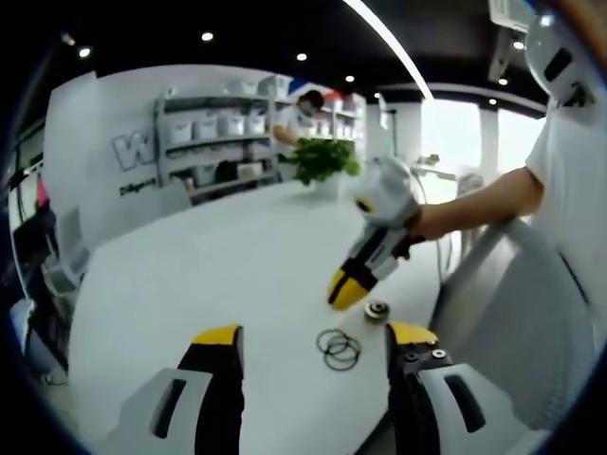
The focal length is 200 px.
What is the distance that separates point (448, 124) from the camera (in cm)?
346.2

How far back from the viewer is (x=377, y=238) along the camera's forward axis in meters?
0.27

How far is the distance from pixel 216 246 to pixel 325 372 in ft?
1.53

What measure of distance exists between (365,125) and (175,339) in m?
5.21

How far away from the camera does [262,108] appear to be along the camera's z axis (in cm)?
258.7

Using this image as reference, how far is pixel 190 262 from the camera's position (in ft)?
1.52

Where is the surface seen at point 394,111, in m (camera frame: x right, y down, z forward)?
(0.914, -1.321, 1.766)

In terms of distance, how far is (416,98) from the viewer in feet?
12.20

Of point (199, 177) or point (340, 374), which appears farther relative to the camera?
point (199, 177)

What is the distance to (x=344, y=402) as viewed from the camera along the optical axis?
16.3cm

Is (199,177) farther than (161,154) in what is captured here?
Yes

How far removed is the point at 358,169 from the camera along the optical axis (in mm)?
943

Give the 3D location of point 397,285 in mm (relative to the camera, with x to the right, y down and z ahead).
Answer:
(166, 101, 347)

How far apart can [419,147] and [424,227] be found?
16.674ft

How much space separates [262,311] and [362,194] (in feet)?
0.79

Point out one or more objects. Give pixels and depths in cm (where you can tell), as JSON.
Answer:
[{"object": "rings", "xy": [339, 349]}, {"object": "green plant", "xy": [321, 156], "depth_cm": 86.8}, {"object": "wheel", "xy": [377, 310], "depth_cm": 27.4}]

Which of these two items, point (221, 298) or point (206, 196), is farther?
point (206, 196)

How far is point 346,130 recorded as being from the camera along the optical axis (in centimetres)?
375.2
